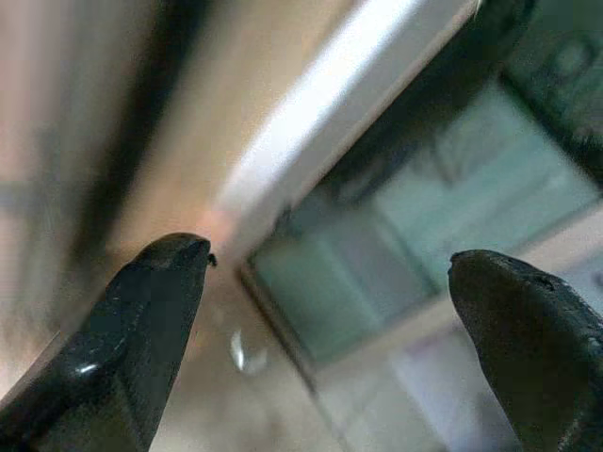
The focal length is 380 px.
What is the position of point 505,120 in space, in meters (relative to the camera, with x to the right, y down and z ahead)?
(0.453, -0.228, 0.839)

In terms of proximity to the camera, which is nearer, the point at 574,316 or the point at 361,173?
the point at 574,316

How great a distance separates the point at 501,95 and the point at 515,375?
0.885m

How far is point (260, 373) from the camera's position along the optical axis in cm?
89.1

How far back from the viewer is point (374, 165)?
0.849m

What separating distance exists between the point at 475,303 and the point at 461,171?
0.891m

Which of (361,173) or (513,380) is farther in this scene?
(361,173)

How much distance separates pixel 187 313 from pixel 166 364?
15 mm

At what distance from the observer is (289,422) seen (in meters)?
0.869

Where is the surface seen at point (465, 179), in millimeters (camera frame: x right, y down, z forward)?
(399, -105, 921)

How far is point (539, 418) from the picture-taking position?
6.9cm

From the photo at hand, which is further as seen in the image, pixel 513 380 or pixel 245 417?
pixel 245 417

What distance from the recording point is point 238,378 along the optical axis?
0.861 meters

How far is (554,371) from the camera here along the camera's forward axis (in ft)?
0.221

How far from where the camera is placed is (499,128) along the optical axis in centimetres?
84.7

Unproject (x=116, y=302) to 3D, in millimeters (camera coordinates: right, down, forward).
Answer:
(-31, 13, 64)

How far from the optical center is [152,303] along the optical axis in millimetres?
66

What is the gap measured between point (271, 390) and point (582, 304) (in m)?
0.907

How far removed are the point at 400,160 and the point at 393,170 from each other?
2.9 centimetres

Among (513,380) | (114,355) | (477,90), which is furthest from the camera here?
(477,90)

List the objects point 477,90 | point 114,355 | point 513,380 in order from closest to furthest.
point 114,355
point 513,380
point 477,90

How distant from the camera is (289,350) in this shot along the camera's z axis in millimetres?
966

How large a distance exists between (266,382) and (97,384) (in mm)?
906
